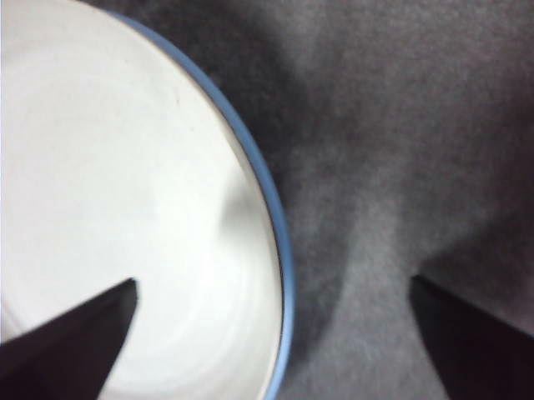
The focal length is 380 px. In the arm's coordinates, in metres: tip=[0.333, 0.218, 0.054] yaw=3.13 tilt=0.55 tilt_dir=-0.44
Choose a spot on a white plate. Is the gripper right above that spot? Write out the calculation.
White plate: at (128, 179)
Where the gripper would land: (278, 287)
Error right in the picture ≈ -0.070 m
Error up in the picture ≈ 0.031 m
Picture right, in the arm's axes = (cos(yaw), sin(yaw)) = (cos(3.13), sin(3.13)) = (-1.000, 0.012)
Picture up, in the arm's axes = (-sin(yaw), cos(yaw)) = (-0.012, -1.000)
Move = error right × picture right + error up × picture up = -0.070 × (-1.000, 0.012) + 0.031 × (-0.012, -1.000) = (0.070, -0.032) m
New position = tip + move = (0.333, 0.218) + (0.070, -0.032) = (0.403, 0.186) m
Distance to move = √(0.070² + (-0.032)²) = 0.077 m
Lined up (within 0.02 m)? 0.077 ≥ 0.02, so no
